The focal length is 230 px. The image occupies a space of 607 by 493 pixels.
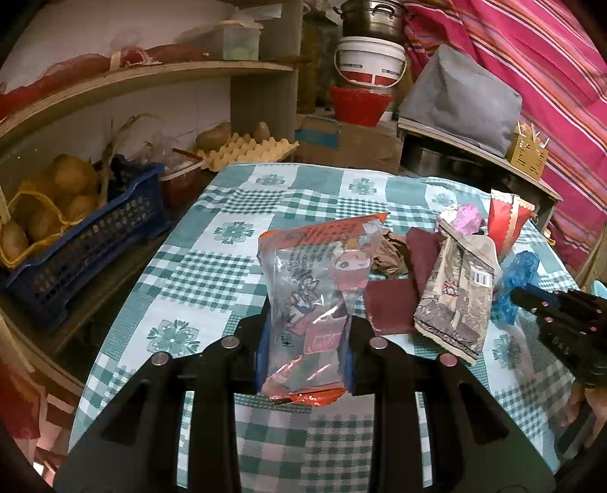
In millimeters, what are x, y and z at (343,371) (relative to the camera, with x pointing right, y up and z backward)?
(14, -47, -75)

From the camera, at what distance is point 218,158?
59.4 cm

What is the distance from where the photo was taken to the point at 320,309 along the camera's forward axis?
0.287 ft

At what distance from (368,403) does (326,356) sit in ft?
0.32

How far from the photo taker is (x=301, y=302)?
90mm

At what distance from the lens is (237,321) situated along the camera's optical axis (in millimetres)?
184

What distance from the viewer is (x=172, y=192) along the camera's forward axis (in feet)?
1.36

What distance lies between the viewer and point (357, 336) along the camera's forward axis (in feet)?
0.27

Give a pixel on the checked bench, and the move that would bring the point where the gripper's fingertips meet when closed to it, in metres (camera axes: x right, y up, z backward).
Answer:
[212,273], offset (-0.092, 0.002, -0.093)

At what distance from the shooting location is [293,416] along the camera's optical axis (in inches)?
4.94

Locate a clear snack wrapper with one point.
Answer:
[316,291]

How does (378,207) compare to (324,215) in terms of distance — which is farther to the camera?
(378,207)

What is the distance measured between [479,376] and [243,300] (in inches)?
9.05

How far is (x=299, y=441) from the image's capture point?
0.11 m

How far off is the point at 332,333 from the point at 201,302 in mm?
154

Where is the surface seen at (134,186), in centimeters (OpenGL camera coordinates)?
(-25.9, 8.5, -28.3)

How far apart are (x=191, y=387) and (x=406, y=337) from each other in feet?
0.57

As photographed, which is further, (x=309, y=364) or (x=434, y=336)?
(x=434, y=336)
